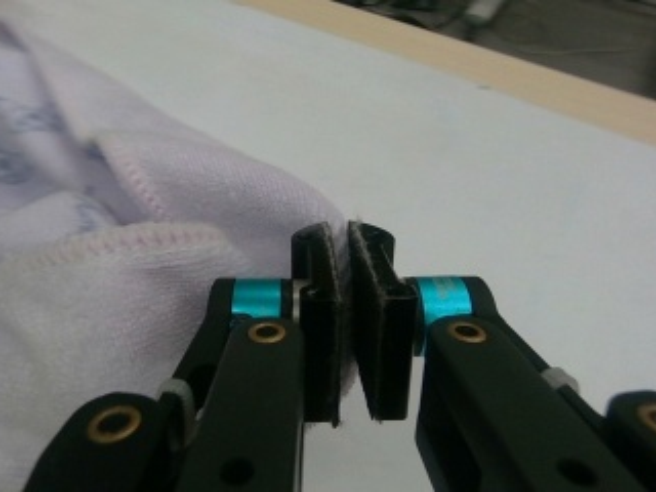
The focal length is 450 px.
> Find the difference in distance from the camera, the point at <564, 95> versus the point at <433, 318>. Answer in mm.
229
> Find the difference in distance from the camera, the point at <593, 359> versus the point at <374, 339>. Answer in mm.
109
> Find the difference in distance from the camera, the point at <39, 150> versus the point at <78, 452>. Answer in mm.
139
> How far does the camera sit from the point at <640, 339>? Answer in mm.
197
